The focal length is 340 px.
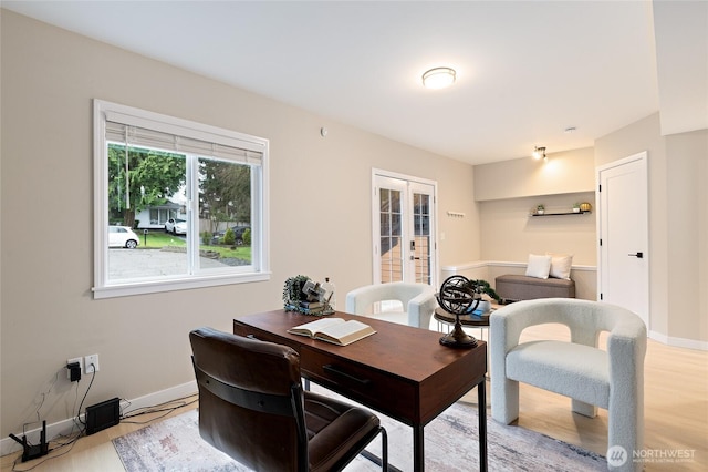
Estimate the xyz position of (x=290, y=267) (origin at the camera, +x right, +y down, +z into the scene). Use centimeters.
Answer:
(-63, 31, 332)

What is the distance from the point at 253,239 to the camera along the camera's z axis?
10.3 ft

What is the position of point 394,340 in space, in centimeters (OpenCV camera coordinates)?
(18, 46, 148)

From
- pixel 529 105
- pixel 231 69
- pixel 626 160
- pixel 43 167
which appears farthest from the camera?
pixel 626 160

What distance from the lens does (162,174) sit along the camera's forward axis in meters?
2.63

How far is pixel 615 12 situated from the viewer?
2.01 m

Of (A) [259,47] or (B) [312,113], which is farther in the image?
(B) [312,113]

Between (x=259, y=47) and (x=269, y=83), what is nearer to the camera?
(x=259, y=47)

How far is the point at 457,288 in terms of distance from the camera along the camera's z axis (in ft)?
4.75

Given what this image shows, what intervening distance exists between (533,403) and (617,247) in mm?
3042

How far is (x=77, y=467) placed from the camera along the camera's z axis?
1.82m

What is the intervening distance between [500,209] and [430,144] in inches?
95.3

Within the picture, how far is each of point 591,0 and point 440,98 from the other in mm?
1436

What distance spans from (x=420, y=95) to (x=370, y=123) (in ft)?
2.85

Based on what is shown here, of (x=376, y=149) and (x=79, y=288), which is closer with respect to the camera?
(x=79, y=288)

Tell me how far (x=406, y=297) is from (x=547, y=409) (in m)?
1.32

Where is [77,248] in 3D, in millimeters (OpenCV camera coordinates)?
(-1770, 82, 2154)

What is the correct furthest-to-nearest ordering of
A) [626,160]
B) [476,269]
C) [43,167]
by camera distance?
[476,269]
[626,160]
[43,167]

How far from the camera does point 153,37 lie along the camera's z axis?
221cm

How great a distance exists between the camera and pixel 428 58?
2.48 meters

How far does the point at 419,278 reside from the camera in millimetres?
5102

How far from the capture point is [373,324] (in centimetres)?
176

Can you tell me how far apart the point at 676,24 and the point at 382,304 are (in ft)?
12.1
